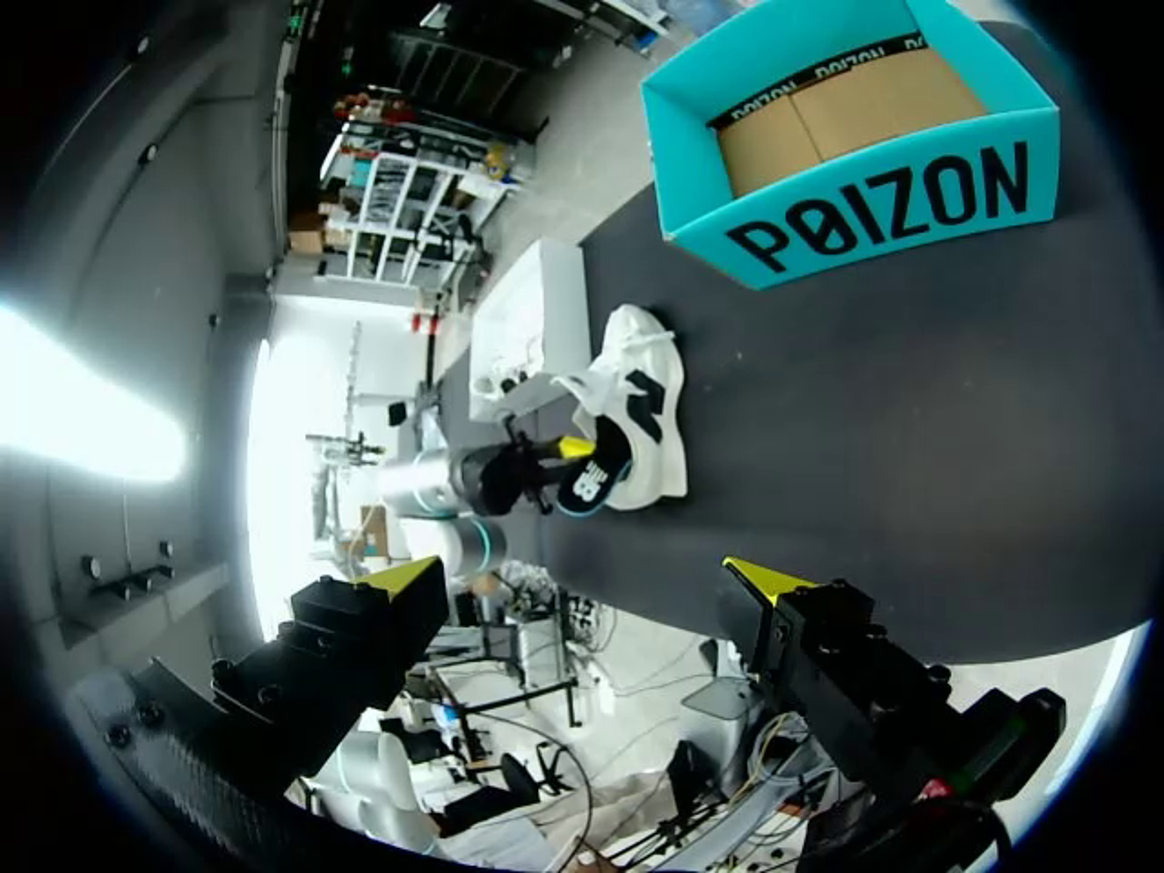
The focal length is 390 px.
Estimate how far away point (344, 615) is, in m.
0.06
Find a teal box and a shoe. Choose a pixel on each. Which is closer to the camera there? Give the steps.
Teal box: pixel (826, 210), depth ≈ 23.3 cm
Shoe: pixel (632, 382), depth ≈ 47.5 cm
Comparison: 23.3 < 47.5
Answer: teal box
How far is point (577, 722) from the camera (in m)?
1.87
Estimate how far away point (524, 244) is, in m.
2.88
